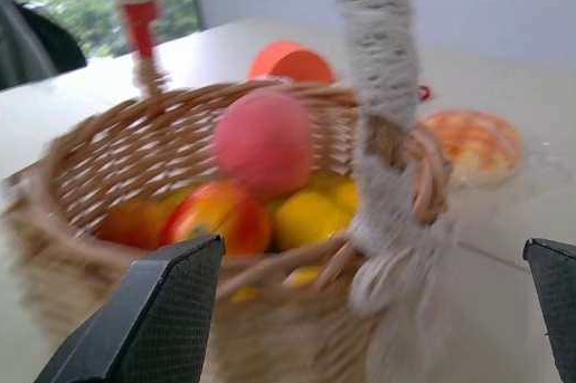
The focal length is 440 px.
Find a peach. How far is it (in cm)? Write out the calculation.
Location: (265, 141)
Endpoints: (225, 110), (311, 172)
Size in pixels = √((311 - 225)² + (172 - 110)²) = 106 px
Actual size ≈ 6.2 cm
Distance from the camera = focal length × actual size / size in pixels = 440 × 6.2 / 106 = 25.7 cm
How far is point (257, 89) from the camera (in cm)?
27.0
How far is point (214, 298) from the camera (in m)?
0.097
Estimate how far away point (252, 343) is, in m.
0.144
